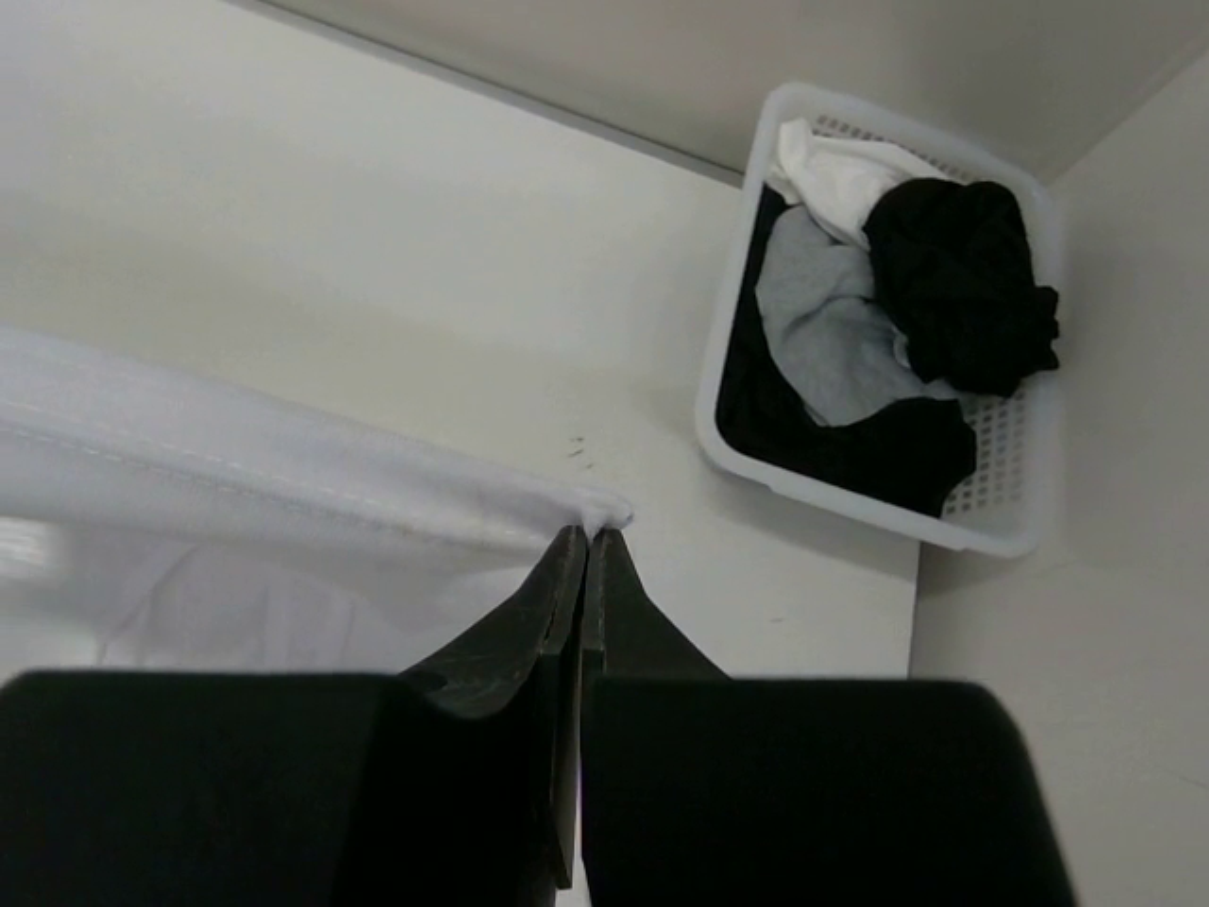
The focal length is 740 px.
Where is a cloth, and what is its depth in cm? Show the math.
Pixel: (951, 256)
Opposite edges: (915, 180), (1008, 395)
Apparent span = sqrt((1008 - 915)**2 + (395 - 180)**2) = 234 px
Physical span ~ 18.1 cm
Depth = focal length * physical span / apparent span = 740 * 18.1 / 234 = 57.2 cm
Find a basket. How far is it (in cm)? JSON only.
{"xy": [996, 514], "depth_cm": 54.4}
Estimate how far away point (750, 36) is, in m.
0.578
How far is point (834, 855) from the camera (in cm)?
2.9
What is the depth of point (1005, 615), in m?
0.532
